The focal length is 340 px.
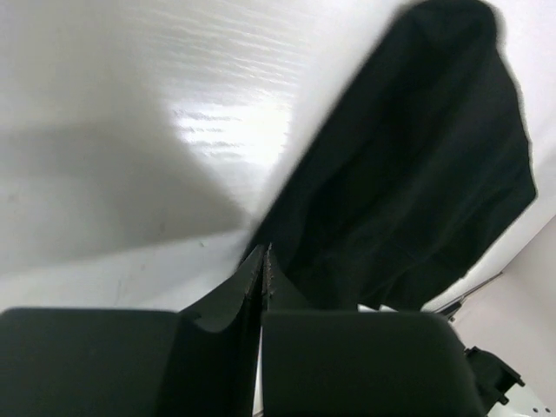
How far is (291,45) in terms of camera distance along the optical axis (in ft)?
0.363

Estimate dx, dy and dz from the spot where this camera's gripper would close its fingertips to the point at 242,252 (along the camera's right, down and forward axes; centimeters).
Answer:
(-1.1, 0.3, 1.9)

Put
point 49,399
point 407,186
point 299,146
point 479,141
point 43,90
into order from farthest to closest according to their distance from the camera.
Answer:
point 479,141 > point 407,186 > point 299,146 > point 43,90 > point 49,399

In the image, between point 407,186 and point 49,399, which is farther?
point 407,186

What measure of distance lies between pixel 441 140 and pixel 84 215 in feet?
0.485

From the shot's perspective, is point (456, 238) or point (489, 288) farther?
point (489, 288)

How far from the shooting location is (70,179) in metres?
0.098

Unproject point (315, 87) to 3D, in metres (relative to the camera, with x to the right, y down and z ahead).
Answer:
(0.014, -0.047, 0.127)

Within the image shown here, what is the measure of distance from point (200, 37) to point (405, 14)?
7.9 cm

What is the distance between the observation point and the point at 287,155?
0.143m

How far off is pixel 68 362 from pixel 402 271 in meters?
0.238

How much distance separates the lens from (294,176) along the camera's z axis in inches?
5.96

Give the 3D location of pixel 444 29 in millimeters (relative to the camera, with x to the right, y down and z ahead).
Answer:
(65, -71, 132)

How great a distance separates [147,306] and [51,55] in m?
0.109

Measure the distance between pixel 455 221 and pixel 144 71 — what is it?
216 millimetres

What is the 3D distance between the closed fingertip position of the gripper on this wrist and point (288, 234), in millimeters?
20

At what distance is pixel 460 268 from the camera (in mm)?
316

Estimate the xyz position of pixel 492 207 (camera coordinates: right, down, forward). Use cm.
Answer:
(18.1, -0.4, 28.5)

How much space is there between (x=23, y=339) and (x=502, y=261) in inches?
31.39

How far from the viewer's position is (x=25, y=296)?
4.53 inches

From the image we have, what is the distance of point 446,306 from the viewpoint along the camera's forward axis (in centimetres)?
62.9

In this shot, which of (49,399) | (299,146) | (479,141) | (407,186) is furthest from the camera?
(479,141)

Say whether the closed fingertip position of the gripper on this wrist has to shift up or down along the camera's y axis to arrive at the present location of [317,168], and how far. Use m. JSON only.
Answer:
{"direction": "up", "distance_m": 0.035}

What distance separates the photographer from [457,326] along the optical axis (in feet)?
2.879

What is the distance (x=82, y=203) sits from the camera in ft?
0.346

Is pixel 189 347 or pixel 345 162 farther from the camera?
pixel 345 162

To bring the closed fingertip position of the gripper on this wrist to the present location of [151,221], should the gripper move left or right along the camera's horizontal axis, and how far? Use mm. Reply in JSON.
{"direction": "left", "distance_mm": 40}
